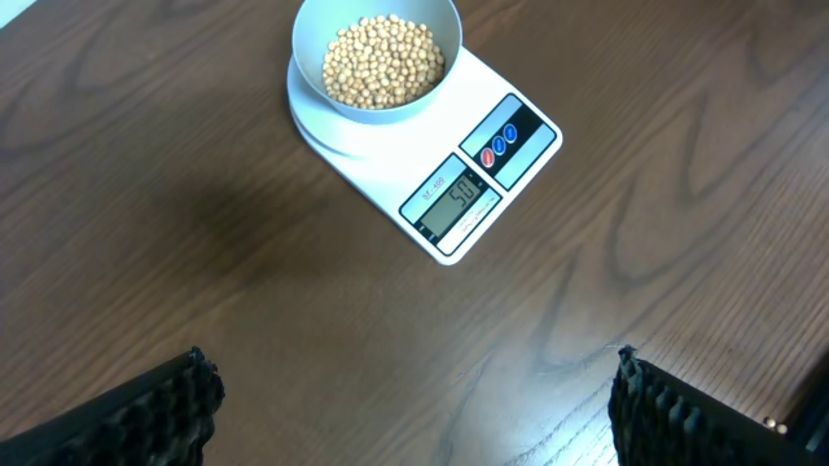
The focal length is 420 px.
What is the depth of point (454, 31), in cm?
30.7
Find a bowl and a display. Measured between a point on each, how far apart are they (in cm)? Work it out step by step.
Bowl: pixel (317, 21), depth ≈ 31.6 cm
Display: pixel (461, 194), depth ≈ 34.0 cm
Gap in the image plane ≈ 17.0 cm
Depth gap = 34.0 - 31.6 = 2.4 cm
Straight-line distance = √(gap in the image plane² + depth gap²) = √(17.0² + 2.4²) = 17.2 cm
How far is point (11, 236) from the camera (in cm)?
35.0
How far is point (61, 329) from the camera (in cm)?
33.3
